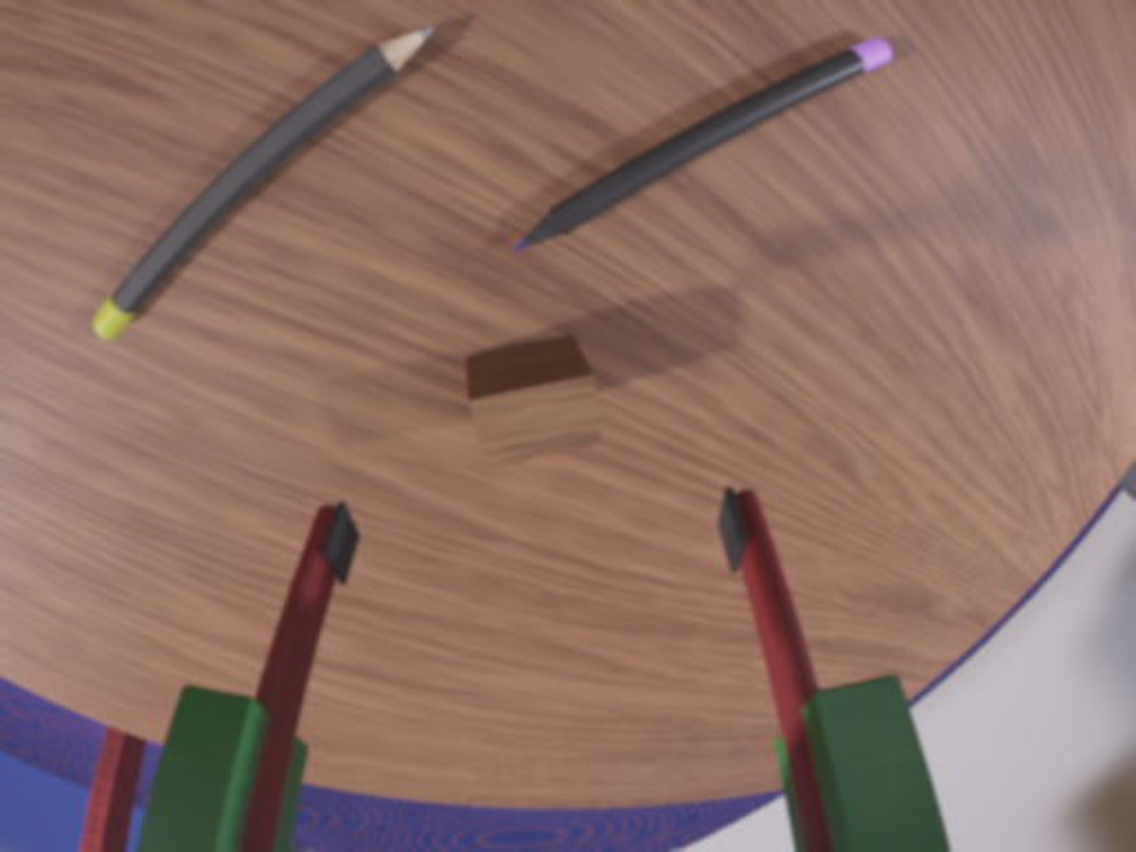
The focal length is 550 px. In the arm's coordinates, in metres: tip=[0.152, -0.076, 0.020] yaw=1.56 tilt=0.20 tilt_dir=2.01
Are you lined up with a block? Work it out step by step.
Block: at (533, 400)
Going straight down, the gripper lands at: (510, 411)
Error right in the image: about 0.007 m
Error up in the image: about 0.002 m
Image right, in the arm's axes = (cos(yaw), sin(yaw)) = (cos(1.56), sin(1.56)) = (0.011, 1.000)
Image up, in the arm's axes = (-sin(yaw), cos(yaw)) = (-1.000, 0.011)
Move = error right * image right + error up * image up = 0.007 * (0.011, 1.000) + 0.002 * (-1.000, 0.011) = (-0.002, 0.007) m
New position = tip + move = (0.152, -0.076) + (-0.002, 0.007) = (0.150, -0.069) m
Length of the move = sqrt((-0.002)^2 + 0.007^2) = 0.007 m
Lined up (within 0.02 m)? 0.007 < 0.02, so yes
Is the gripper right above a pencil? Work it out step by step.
Pencil: at (254, 174)
Going straight down, the gripper lands at: (510, 411)
Error right in the image: about -0.063 m
Error up in the image: about 0.076 m
Image right, in the arm's axes = (cos(yaw), sin(yaw)) = (cos(1.56), sin(1.56)) = (0.011, 1.000)
Image up, in the arm's axes = (-sin(yaw), cos(yaw)) = (-1.000, 0.011)
Move = error right * image right + error up * image up = -0.063 * (0.011, 1.000) + 0.076 * (-1.000, 0.011) = (-0.077, -0.062) m
New position = tip + move = (0.152, -0.076) + (-0.077, -0.062) = (0.075, -0.138) m
Length of the move = sqrt((-0.077)^2 + (-0.062)^2) = 0.099 m
Lined up (within 0.02 m)? 0.099 >= 0.02, so no
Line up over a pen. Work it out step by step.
Pen: at (704, 138)
Going straight down, the gripper lands at: (510, 411)
Error right in the image: about 0.064 m
Error up in the image: about 0.072 m
Image right, in the arm's axes = (cos(yaw), sin(yaw)) = (cos(1.56), sin(1.56)) = (0.011, 1.000)
Image up, in the arm's axes = (-sin(yaw), cos(yaw)) = (-1.000, 0.011)
Move = error right * image right + error up * image up = 0.064 * (0.011, 1.000) + 0.072 * (-1.000, 0.011) = (-0.071, 0.065) m
New position = tip + move = (0.152, -0.076) + (-0.071, 0.065) = (0.081, -0.011) m
Length of the move = sqrt((-0.071)^2 + 0.065^2) = 0.096 m
Lined up before moving (within 0.02 m)? 0.096 >= 0.02, so no
